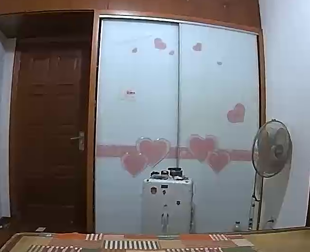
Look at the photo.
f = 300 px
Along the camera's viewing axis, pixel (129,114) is 250 centimeters out.
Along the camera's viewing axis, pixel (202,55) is 261 centimeters out.
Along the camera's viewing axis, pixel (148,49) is 256 centimeters out.
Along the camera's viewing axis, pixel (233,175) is 257 centimeters out.
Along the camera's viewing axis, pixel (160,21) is 258 centimeters out.
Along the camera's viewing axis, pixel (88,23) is 272 centimeters out.
